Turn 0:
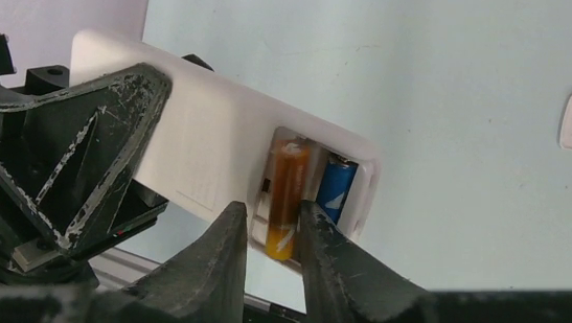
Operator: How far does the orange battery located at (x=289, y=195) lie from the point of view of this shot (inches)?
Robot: roughly 5.6 inches
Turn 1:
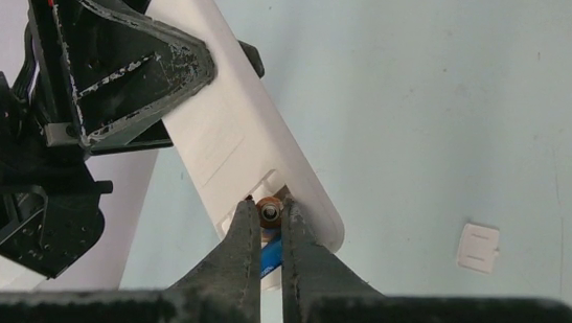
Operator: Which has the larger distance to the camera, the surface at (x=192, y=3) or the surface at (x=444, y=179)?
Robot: the surface at (x=444, y=179)
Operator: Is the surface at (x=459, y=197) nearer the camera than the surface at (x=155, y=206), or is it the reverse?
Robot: the surface at (x=459, y=197)
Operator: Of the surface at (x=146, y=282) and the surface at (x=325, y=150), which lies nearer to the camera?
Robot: the surface at (x=325, y=150)
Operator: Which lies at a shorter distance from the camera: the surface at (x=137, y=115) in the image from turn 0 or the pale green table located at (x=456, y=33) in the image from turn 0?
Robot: the surface at (x=137, y=115) in the image from turn 0
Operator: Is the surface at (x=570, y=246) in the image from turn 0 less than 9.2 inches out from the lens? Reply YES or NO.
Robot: NO
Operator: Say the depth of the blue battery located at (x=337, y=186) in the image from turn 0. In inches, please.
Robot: roughly 5.6 inches
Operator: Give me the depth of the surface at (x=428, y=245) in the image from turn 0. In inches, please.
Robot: roughly 17.8 inches
